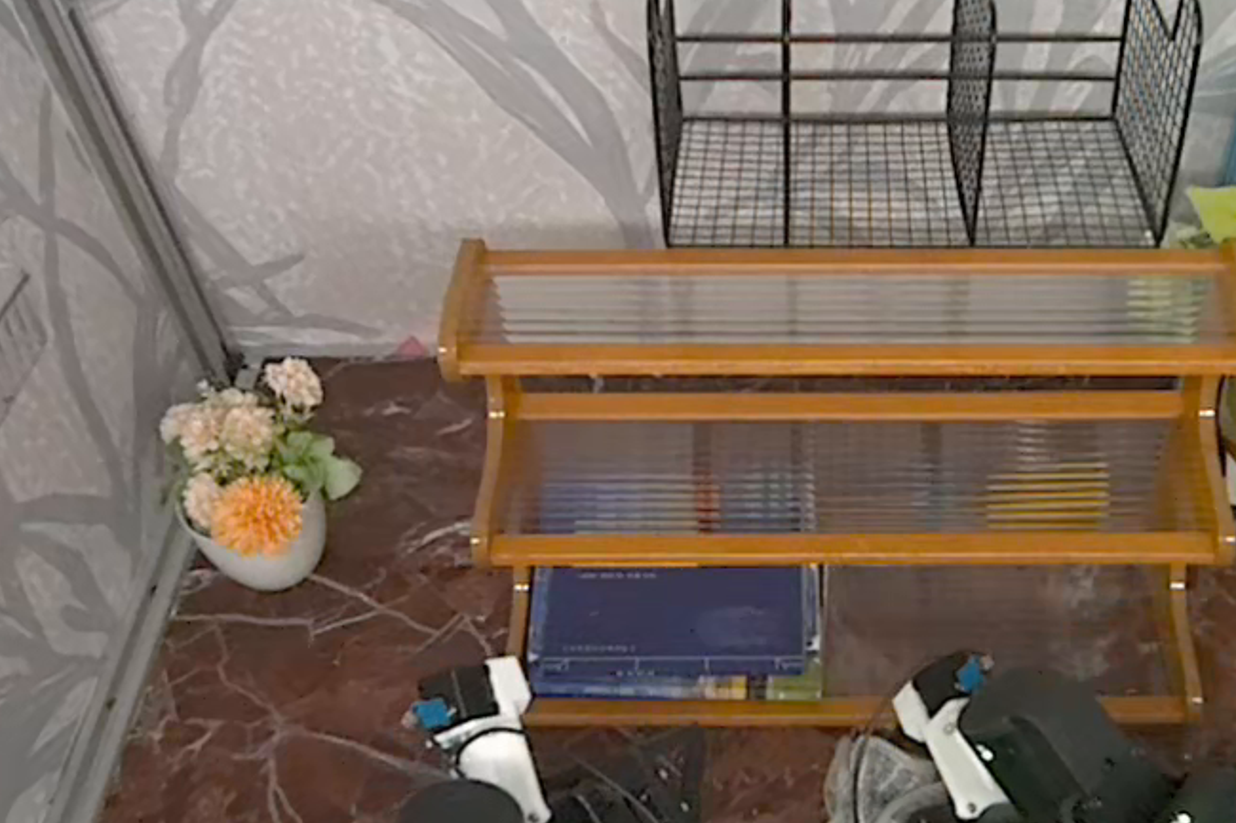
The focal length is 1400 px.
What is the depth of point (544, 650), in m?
0.992
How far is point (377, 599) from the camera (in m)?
1.075
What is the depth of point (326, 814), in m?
0.962
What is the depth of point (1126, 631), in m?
1.049
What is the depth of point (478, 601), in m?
1.072
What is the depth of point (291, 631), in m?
1.055
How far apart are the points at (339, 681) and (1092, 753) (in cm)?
60.0
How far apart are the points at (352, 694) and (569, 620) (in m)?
0.169
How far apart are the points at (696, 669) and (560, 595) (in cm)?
11.5
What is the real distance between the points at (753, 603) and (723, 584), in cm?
2.8
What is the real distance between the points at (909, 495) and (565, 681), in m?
0.315
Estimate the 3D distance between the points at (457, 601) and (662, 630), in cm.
18.0
